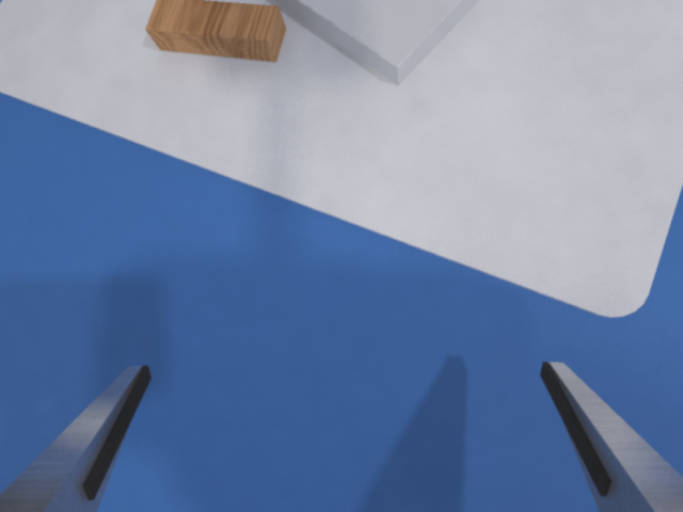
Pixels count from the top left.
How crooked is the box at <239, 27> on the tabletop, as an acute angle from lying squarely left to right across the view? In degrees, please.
13
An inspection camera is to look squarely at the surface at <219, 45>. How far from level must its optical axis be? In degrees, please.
0
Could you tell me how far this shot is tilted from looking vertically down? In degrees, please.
18
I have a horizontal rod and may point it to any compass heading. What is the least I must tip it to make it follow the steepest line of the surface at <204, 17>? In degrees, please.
0
